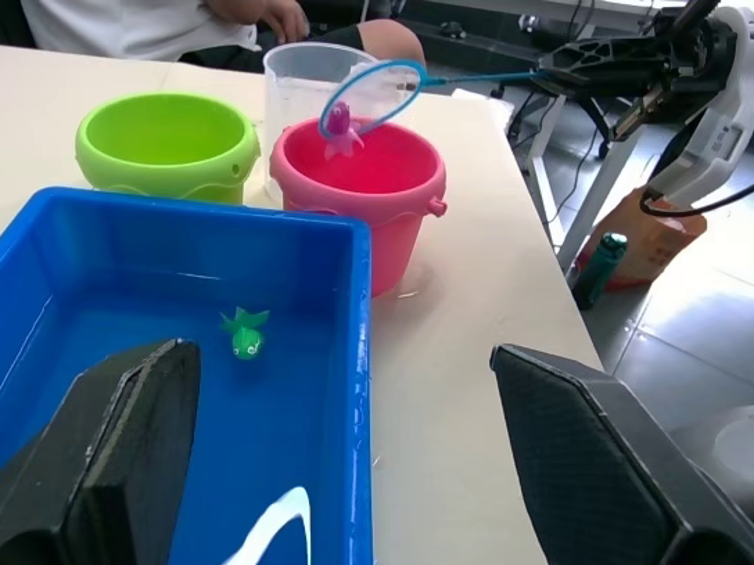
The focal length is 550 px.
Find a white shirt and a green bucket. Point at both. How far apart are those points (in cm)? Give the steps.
White shirt: at (115, 28), depth: about 100.6 cm
Green bucket: at (162, 144), depth: about 39.1 cm
Gap across the image: about 51.1 cm
Depth gap = 100.6 - 39.1 = 61.5 cm
Distance = sqrt(gap across the image^2 + depth gap^2) = sqrt(51.1^2 + 61.5^2) = 80.0 cm
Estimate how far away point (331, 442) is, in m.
0.244
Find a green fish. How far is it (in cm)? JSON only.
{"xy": [248, 339], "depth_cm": 30.9}
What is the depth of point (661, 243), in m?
1.363
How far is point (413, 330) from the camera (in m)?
0.363
